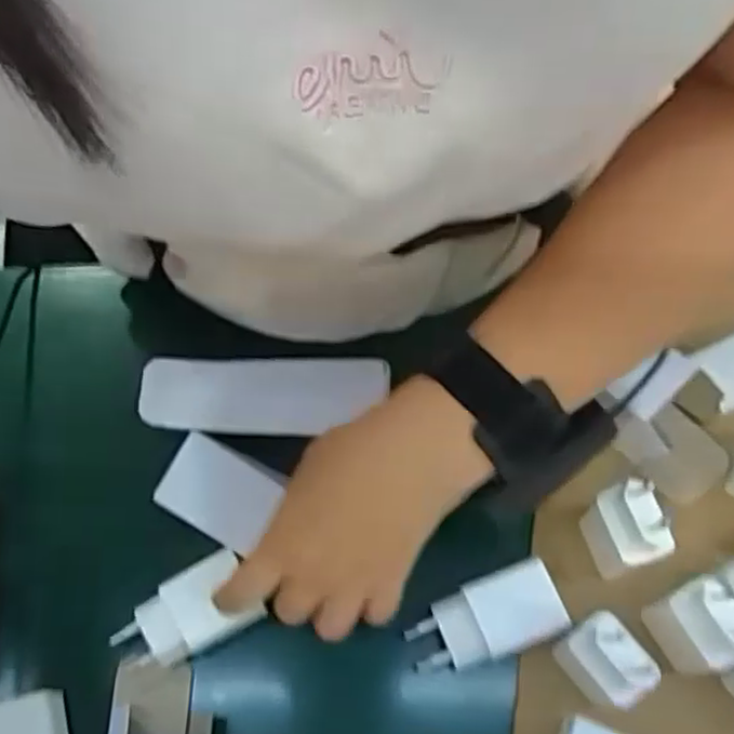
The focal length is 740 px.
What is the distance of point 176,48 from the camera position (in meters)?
0.184

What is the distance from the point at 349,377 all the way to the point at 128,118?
237mm

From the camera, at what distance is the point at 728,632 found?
327 millimetres

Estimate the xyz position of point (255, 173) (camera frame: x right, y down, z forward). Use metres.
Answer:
(-0.033, -0.052, 0.223)

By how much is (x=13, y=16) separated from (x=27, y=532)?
0.344m

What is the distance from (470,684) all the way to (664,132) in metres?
0.657

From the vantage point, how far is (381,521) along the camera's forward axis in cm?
32.0

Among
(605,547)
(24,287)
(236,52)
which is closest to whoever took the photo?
(236,52)

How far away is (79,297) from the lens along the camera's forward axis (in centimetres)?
48.9

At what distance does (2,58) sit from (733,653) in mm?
349

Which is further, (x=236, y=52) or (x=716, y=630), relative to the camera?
(x=716, y=630)

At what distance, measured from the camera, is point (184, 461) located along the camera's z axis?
1.299 ft

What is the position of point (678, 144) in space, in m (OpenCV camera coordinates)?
(0.108, -0.074, 0.284)

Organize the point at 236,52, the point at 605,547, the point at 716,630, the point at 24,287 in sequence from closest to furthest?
the point at 236,52, the point at 716,630, the point at 605,547, the point at 24,287

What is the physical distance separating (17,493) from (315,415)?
0.190m

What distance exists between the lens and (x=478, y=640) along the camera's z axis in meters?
0.363

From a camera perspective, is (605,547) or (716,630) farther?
(605,547)

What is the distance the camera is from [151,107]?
0.627 ft

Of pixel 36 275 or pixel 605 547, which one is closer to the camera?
pixel 605 547

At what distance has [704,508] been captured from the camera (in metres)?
0.416

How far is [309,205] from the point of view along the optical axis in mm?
245

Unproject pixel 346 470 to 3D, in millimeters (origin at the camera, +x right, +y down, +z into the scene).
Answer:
(-10, 47, 320)

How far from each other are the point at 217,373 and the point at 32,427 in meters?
0.134
